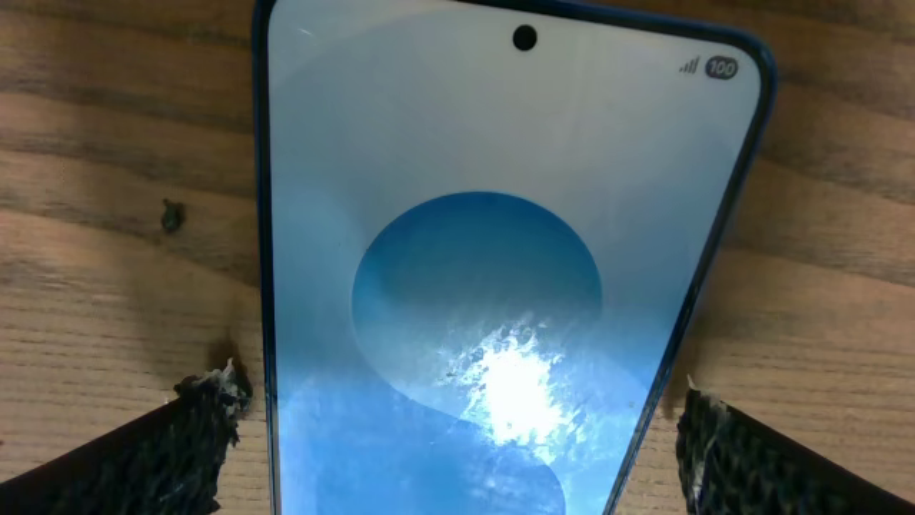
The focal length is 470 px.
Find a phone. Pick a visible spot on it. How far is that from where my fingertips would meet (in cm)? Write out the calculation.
Where the fingertips would meet: pixel (456, 422), depth ~ 9.5 cm
Phone: pixel (506, 140), depth ~ 7.4 cm
Ahead = object depth - fingertip depth = 7.4 - 9.5 = -2.1 cm
Right of the fingertips ~ 0.8 cm
Down from the fingertips ~ -5.2 cm
Distance = sqrt(ahead**2 + right**2 + down**2) = sqrt((-2.1)**2 + 0.8**2 + (-5.2)**2) = 5.7 cm
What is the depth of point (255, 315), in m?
0.094
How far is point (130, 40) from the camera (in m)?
0.074
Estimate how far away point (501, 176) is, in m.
0.076
